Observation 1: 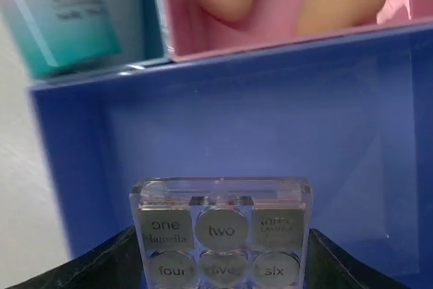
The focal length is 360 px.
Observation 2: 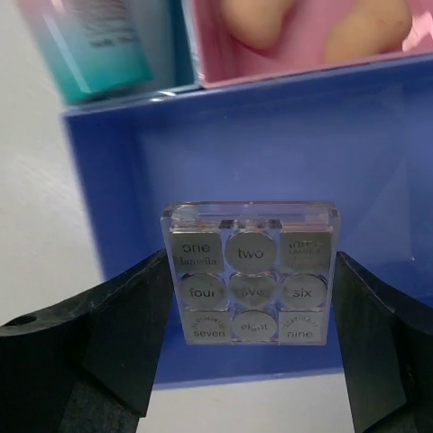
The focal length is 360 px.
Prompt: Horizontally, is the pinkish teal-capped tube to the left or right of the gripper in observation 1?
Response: left

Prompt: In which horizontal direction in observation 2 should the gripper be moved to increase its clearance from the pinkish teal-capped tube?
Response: right

